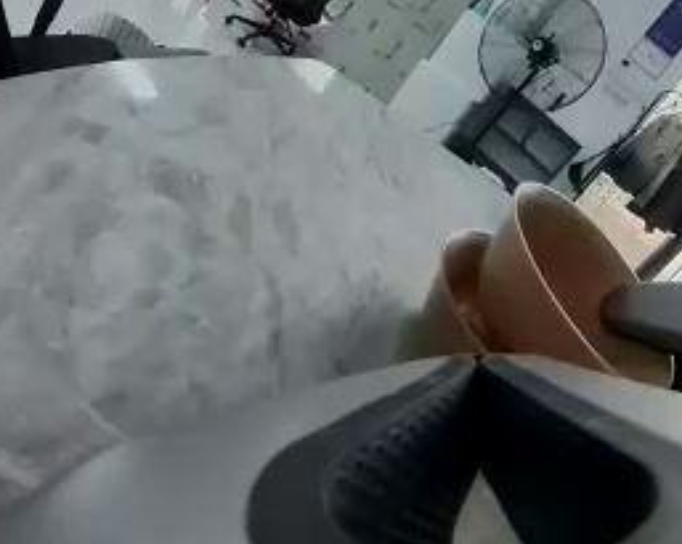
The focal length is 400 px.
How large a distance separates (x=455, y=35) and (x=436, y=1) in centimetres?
31.8

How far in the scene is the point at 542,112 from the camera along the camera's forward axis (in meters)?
2.58

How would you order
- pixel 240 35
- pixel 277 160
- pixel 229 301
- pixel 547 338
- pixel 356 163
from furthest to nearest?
pixel 240 35, pixel 356 163, pixel 277 160, pixel 229 301, pixel 547 338

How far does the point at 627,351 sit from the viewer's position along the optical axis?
177 mm

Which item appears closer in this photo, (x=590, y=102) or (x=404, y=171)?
(x=404, y=171)

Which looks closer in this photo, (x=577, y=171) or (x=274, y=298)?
(x=274, y=298)

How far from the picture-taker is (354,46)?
2.92m

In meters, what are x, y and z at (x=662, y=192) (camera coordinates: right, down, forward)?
(2.228, -0.465, 2.196)

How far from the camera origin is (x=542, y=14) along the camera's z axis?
208.9cm

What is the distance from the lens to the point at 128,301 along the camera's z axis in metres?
0.16

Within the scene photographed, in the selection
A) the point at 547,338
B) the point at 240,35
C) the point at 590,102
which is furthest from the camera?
the point at 240,35

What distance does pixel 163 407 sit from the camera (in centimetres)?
14.0

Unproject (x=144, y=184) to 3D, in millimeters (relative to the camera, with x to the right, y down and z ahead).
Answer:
(-96, -38, 196)

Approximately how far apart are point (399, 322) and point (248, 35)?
3520 mm

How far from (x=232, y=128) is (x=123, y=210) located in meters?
0.11

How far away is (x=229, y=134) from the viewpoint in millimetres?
257

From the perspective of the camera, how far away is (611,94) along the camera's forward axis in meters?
2.35

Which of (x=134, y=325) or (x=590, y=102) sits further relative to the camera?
(x=590, y=102)

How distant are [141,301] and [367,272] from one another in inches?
4.78

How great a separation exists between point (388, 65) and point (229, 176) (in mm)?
3011

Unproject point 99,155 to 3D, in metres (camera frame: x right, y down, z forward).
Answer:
(-0.120, -0.050, 0.190)

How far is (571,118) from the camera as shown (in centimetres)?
256.9

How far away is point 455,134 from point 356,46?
110.1 centimetres
